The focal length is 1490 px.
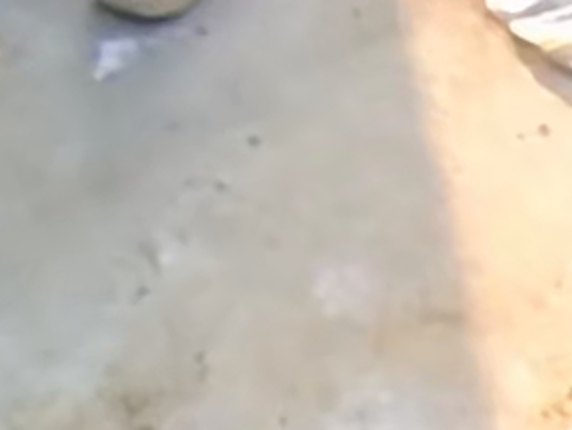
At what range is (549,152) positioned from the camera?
1291 mm

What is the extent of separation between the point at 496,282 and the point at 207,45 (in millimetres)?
364

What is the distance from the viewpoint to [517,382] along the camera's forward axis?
1135mm

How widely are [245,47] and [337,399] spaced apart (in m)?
0.386

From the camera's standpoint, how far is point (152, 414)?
111.2 centimetres

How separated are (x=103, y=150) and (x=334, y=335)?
0.272 m

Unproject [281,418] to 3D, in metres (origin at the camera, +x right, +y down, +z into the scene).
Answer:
(-0.003, 0.149, 1.109)

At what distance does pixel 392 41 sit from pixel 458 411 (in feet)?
1.344

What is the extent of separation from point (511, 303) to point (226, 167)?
0.269 m

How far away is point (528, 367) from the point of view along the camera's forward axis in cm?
114.2

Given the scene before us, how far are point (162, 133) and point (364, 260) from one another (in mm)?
222

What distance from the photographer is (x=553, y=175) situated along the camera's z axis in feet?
4.167

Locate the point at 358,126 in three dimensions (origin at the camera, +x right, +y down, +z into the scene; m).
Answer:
(0.064, -0.078, 1.315)

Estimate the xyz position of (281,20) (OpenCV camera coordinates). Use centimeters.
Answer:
(-0.4, -18.2, 139.2)

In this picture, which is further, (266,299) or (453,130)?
(453,130)

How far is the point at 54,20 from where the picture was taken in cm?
137.5

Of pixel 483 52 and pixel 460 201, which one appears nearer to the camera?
pixel 460 201

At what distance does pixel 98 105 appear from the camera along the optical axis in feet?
4.308

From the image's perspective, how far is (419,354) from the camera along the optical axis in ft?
3.764

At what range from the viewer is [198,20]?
137.7cm
